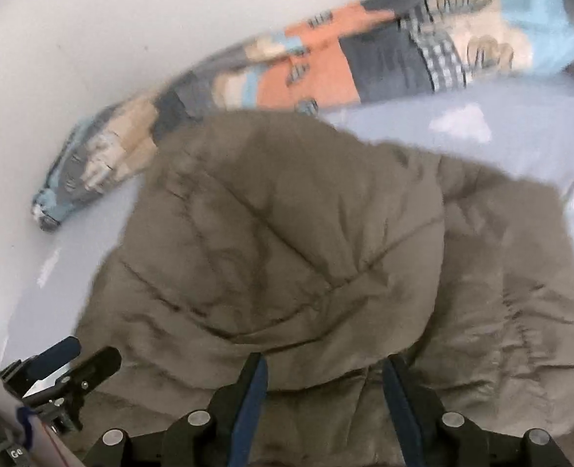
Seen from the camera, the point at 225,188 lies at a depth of 19.3cm.
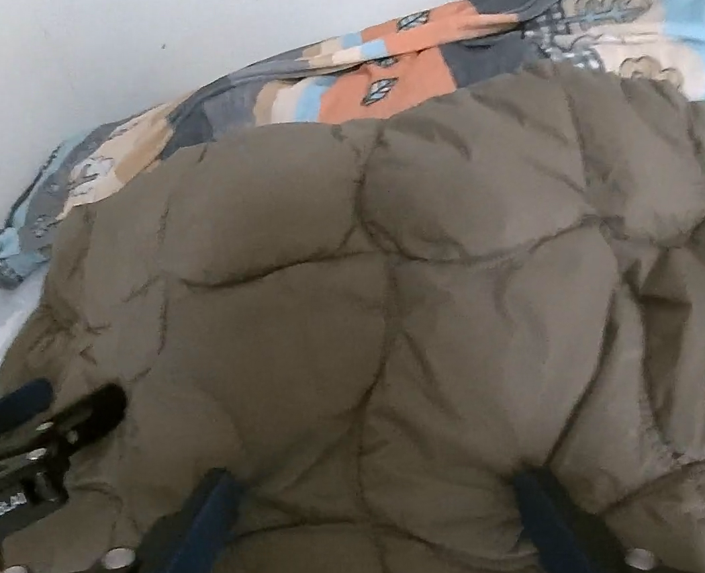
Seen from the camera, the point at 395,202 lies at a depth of 15.2cm.
